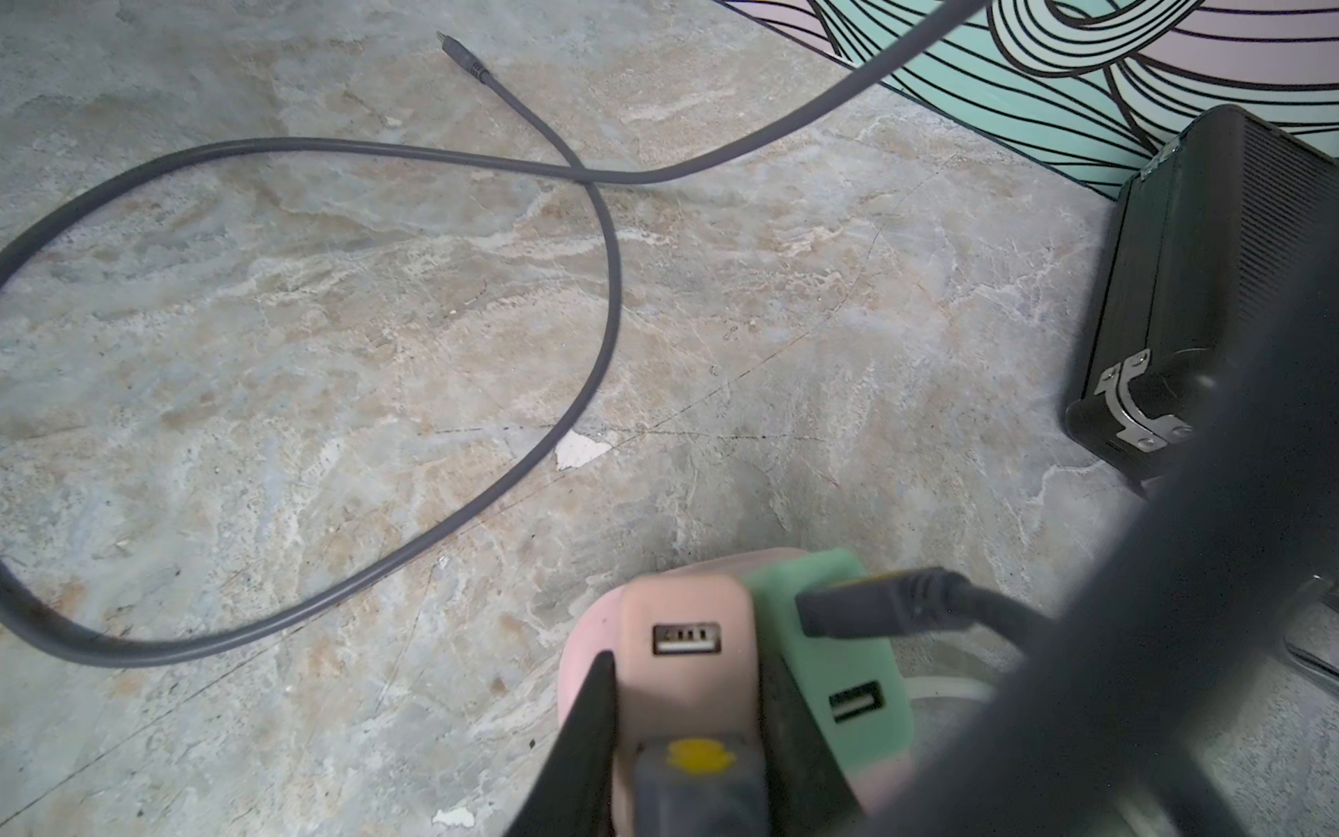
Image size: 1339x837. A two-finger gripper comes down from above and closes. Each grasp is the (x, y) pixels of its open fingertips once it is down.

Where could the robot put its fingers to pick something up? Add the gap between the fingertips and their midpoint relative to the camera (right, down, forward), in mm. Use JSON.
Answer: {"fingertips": [[226, 700], [232, 591]], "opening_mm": 29, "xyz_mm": [-139, 66, 144]}

